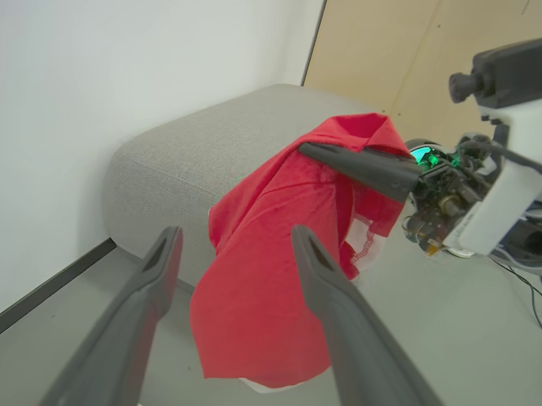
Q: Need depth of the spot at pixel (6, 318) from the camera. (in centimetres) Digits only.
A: 47.3
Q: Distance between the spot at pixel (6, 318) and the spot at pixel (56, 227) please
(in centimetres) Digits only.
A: 19.7
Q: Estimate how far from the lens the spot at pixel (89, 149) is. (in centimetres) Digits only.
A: 51.3
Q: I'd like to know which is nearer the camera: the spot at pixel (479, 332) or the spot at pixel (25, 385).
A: spot at pixel (25, 385)
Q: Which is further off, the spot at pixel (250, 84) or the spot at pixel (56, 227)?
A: spot at pixel (250, 84)
